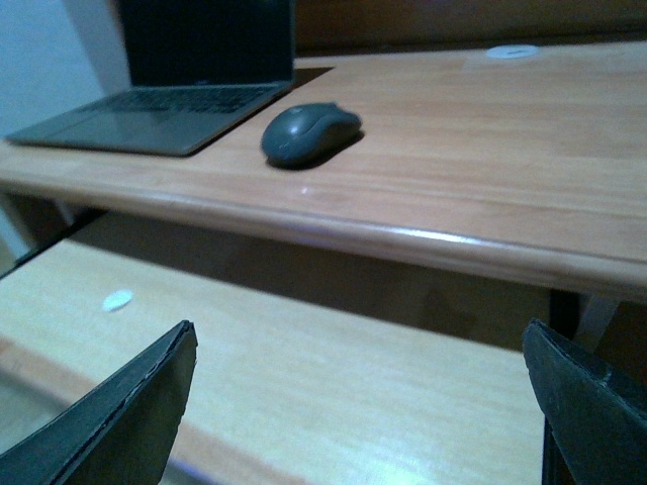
Operator: Is pixel (x=402, y=231) more distant from the camera than 40 cm?
a: Yes
b: No
Robot: b
Operator: For this image, determine the depth of pixel (x=102, y=189).
a: 33.1 cm
b: 53.6 cm
Robot: a
Operator: Could you estimate how far pixel (x=98, y=463) is from the camera?
a: 12.0 cm
b: 22.6 cm
c: 6.4 cm
Robot: c
Operator: What's the distance from my viewpoint to pixel (x=613, y=176)?
a: 2.9 cm
b: 5.9 cm
c: 24.9 cm
d: 12.1 cm
Robot: c
Operator: Say which is more distant from the camera: pixel (x=427, y=93) or pixel (x=72, y=175).
a: pixel (x=427, y=93)
b: pixel (x=72, y=175)
Robot: a
Operator: How far would I have to move to get from pixel (x=102, y=189) to pixel (x=515, y=99) in a straight line?
a: 38.2 cm
b: 21.5 cm
Robot: a
Operator: So is pixel (x=515, y=99) further from the camera than 80 cm, would you say?
a: Yes
b: No
Robot: b
